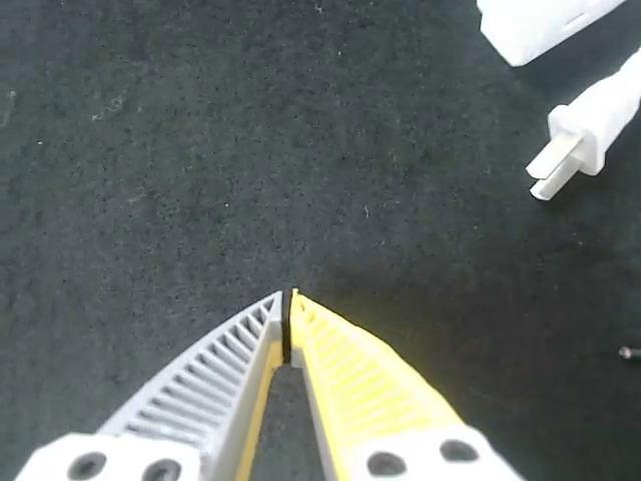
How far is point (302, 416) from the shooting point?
13.8 centimetres

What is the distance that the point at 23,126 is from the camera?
168 mm

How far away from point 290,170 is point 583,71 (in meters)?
0.097

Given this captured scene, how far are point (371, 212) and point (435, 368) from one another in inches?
1.99

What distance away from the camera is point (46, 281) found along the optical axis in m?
0.156

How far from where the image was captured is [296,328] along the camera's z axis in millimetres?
116

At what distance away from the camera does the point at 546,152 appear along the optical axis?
0.129 metres

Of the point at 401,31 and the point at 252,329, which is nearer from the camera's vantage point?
the point at 252,329

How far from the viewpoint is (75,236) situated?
0.517 ft

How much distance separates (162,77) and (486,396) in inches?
5.85

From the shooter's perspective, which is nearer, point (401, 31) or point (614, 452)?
point (614, 452)

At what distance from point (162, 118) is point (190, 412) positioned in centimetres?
11.0

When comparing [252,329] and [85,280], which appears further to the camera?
[85,280]

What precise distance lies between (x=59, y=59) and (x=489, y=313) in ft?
0.573

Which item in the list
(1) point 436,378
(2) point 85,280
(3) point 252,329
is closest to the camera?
(3) point 252,329

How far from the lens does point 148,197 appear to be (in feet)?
0.512

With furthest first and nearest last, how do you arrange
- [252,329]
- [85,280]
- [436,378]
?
[85,280]
[436,378]
[252,329]

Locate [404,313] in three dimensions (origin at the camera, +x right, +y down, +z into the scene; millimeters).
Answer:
(29, 24, 139)

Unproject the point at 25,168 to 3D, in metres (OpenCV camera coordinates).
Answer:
(-0.102, -0.024, 0.165)

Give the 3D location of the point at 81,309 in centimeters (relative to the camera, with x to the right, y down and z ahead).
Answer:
(-7.6, 2.5, 15.3)

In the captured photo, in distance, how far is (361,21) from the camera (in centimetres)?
15.6

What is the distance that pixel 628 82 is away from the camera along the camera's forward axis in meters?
0.127

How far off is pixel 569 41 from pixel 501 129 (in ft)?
0.119
